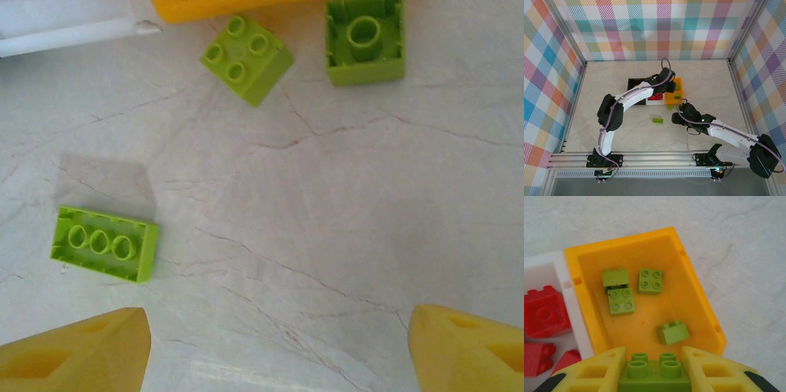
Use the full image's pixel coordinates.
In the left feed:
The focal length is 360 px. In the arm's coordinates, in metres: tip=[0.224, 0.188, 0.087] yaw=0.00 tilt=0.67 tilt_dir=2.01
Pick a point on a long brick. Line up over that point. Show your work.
Long brick: pixel (104, 243)
Spot straight below the gripper: (331, 287)
Gap right in the picture ≈ -0.122 m
Gap up in the picture ≈ 0.021 m
Picture right, in the arm's axes = (cos(yaw), sin(yaw)) = (cos(0.00), sin(0.00)) = (1.000, 0.000)
Picture up, in the arm's axes = (-sin(yaw), cos(yaw)) = (0.000, 1.000)
Move = gap right × picture right + gap up × picture up = -0.122 × (1.000, 0.000) + 0.021 × (0.000, 1.000) = (-0.122, 0.021) m
New position = tip + move = (0.224, 0.188) + (-0.122, 0.021) = (0.102, 0.209) m
Length of the move = √((-0.122)² + 0.021²) = 0.124 m
Lined up before the move (within 0.02 m)? 0.124 ≥ 0.02, so no
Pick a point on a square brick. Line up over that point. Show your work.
Square brick: pixel (247, 57)
Spot straight below the gripper: (331, 287)
Gap right in the picture ≈ -0.031 m
Gap up in the picture ≈ 0.106 m
Picture right, in the arm's axes = (cos(yaw), sin(yaw)) = (cos(0.00), sin(0.00)) = (1.000, 0.000)
Picture up, in the arm's axes = (-sin(yaw), cos(yaw)) = (0.000, 1.000)
Move = gap right × picture right + gap up × picture up = -0.031 × (1.000, 0.000) + 0.106 × (0.000, 1.000) = (-0.031, 0.106) m
New position = tip + move = (0.224, 0.188) + (-0.031, 0.106) = (0.193, 0.294) m
Length of the move = √((-0.031)² + 0.106²) = 0.110 m
Lined up before the move (within 0.02 m)? 0.110 ≥ 0.02, so no
